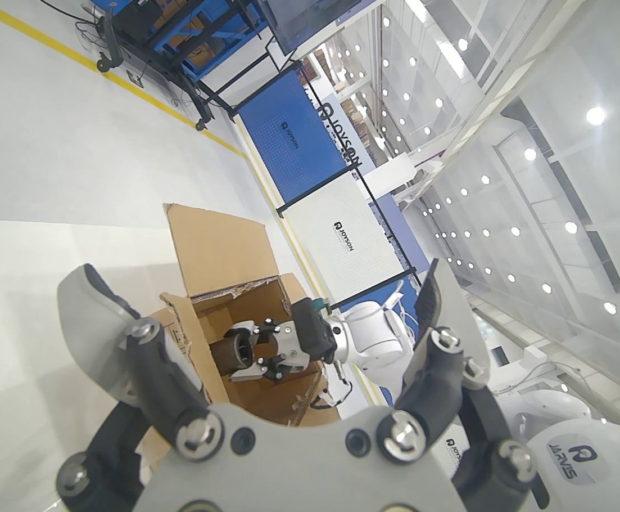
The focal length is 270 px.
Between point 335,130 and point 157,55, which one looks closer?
point 157,55

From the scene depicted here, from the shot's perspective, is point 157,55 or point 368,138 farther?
point 368,138

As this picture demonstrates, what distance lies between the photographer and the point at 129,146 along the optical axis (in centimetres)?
149.5

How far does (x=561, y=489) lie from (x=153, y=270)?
2.267 ft

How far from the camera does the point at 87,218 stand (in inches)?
41.48

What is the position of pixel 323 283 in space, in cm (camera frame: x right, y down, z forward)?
(17.1, 34.7, 345.5)

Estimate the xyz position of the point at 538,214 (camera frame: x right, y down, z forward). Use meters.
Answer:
(4.555, -0.831, 5.258)

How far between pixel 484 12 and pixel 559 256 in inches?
183.26

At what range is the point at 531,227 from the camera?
18.006 ft

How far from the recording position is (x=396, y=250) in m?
3.29

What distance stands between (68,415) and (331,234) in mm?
3140

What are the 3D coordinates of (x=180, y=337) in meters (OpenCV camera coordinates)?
(-0.150, 0.095, 0.307)

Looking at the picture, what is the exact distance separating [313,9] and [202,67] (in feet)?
4.15

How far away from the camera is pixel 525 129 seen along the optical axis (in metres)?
4.54

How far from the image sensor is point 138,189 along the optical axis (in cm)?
140.6

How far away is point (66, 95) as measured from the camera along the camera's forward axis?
3.999 ft

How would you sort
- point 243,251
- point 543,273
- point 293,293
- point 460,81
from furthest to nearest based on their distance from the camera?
point 543,273 → point 460,81 → point 293,293 → point 243,251

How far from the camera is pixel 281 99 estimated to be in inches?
129.66

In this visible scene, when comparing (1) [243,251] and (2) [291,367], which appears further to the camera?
(1) [243,251]

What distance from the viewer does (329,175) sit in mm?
3246

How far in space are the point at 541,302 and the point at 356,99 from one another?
266.49 inches

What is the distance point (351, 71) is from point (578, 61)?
439.2cm

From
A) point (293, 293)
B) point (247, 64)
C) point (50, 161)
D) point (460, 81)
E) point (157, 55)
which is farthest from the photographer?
point (460, 81)
